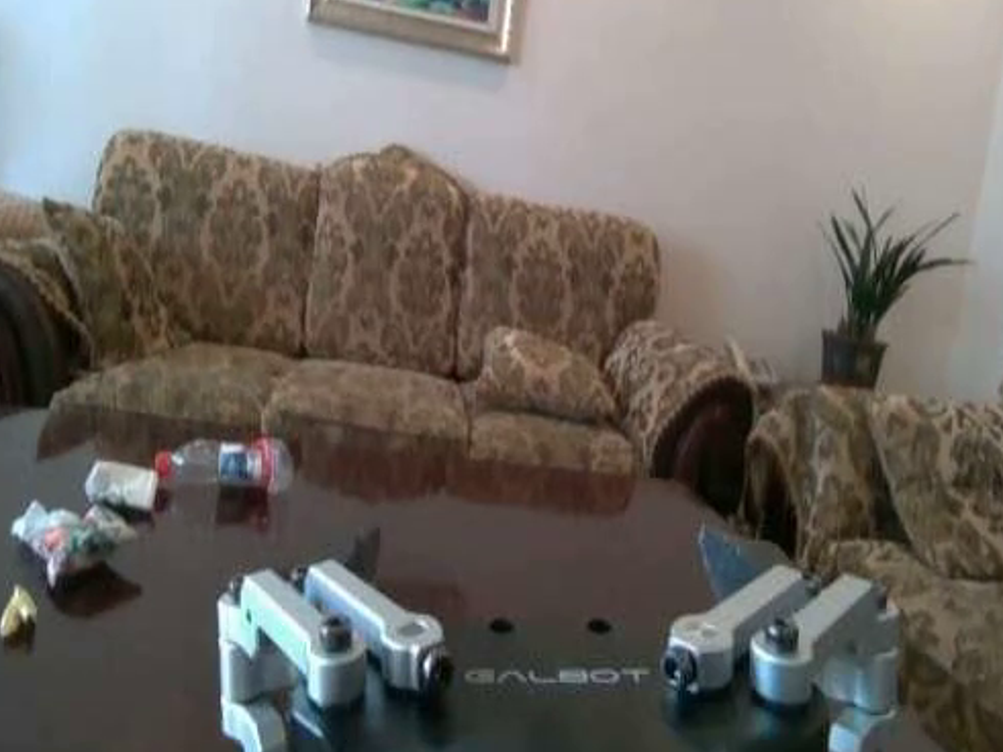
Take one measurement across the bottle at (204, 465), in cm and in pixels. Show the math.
Physical span ≈ 23.2 cm
Edges: (156, 465), (293, 465)
Span in pixels = 293 − 156 = 137 px
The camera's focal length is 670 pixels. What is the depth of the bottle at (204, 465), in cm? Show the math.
Depth = focal length × physical span ÷ span in pixels = 670 × 23.2 ÷ 137 = 113.5 cm
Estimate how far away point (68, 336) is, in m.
1.869
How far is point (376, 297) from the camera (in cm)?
248.6
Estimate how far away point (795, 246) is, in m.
3.051
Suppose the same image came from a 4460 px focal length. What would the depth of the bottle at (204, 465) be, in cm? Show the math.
Depth = focal length × physical span ÷ span in pixels = 4460 × 23.2 ÷ 137 = 755.3 cm
